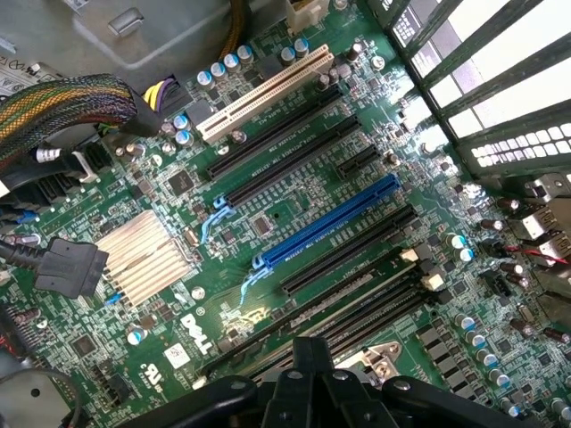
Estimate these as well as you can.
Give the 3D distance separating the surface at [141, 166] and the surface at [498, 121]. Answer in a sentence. The estimated distance from the surface at [498, 121] to the surface at [141, 166] is 0.222 metres.
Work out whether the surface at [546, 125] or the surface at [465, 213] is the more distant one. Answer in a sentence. Comparing the surface at [546, 125] with the surface at [465, 213], the object at greater depth is the surface at [465, 213].
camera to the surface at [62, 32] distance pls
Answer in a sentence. From where the picture was taken, the surface at [62, 32] is about 0.135 metres away.
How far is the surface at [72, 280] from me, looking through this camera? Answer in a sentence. From the lens, the surface at [72, 280] is about 0.148 metres away.
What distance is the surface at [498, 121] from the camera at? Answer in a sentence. From the viewpoint of this photo, the surface at [498, 121] is 0.216 metres away.
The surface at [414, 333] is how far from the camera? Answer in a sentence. The range from the camera to the surface at [414, 333] is 0.216 metres.
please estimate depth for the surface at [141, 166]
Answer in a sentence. The camera is separated from the surface at [141, 166] by 0.213 metres.
